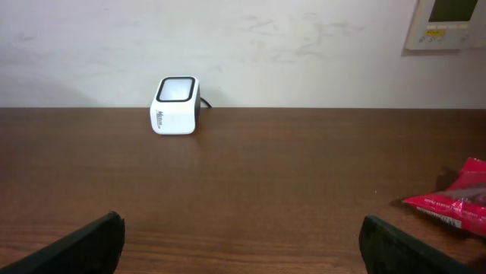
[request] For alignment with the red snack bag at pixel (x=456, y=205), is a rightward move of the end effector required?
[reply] Yep.
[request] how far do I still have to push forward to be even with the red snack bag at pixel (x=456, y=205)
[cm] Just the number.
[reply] 14.6
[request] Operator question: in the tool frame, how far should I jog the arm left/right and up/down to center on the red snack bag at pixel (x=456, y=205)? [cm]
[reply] 24.0 right; 11.1 down
